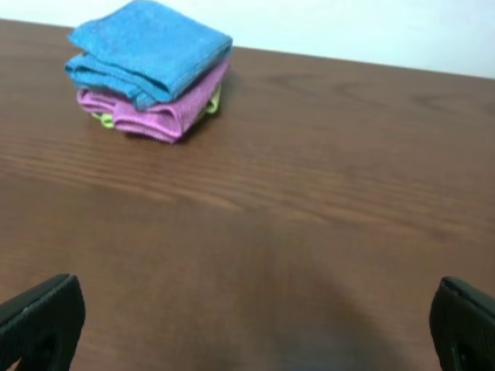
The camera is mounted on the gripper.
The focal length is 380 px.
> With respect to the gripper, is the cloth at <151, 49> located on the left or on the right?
left
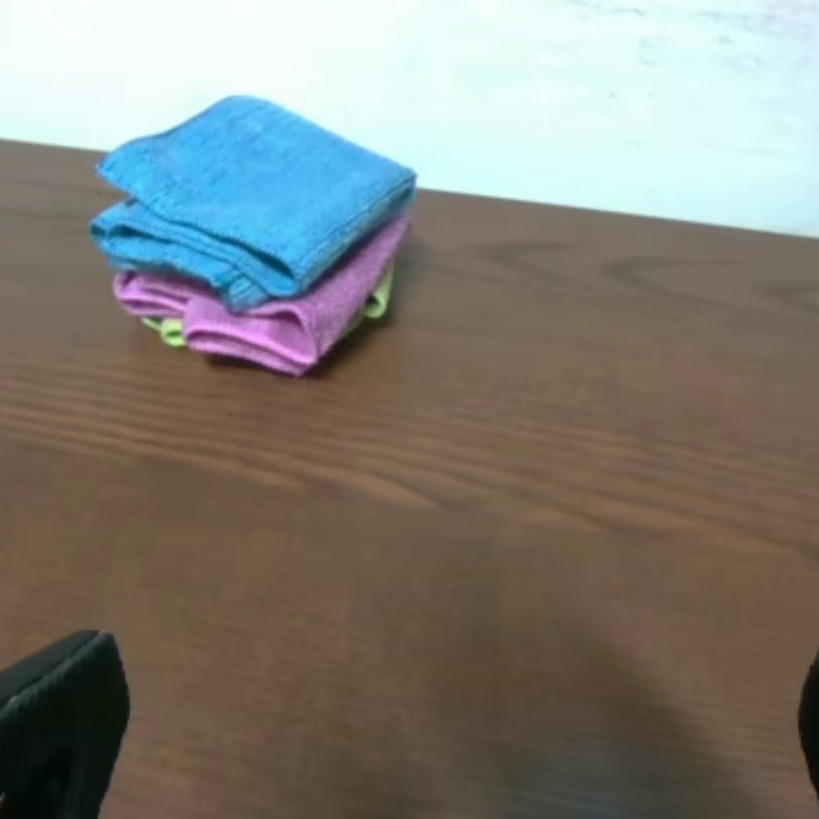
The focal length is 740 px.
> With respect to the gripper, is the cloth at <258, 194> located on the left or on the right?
left
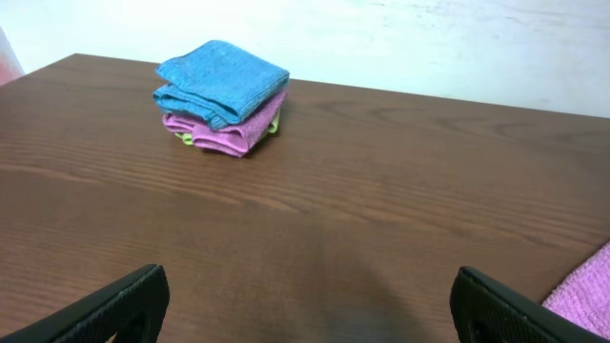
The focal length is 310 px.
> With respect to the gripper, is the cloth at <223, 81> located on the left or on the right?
left
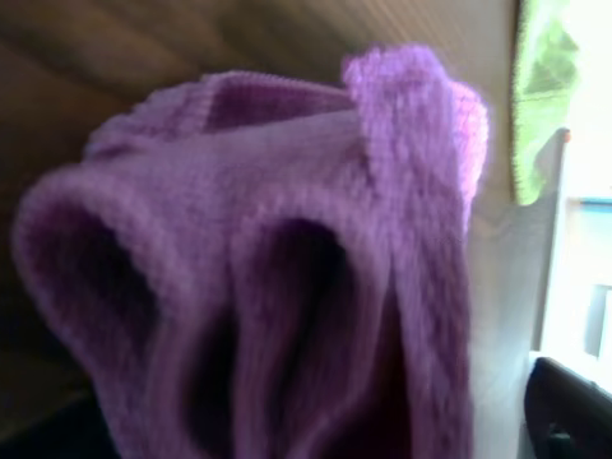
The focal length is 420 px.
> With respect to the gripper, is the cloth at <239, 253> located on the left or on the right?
left
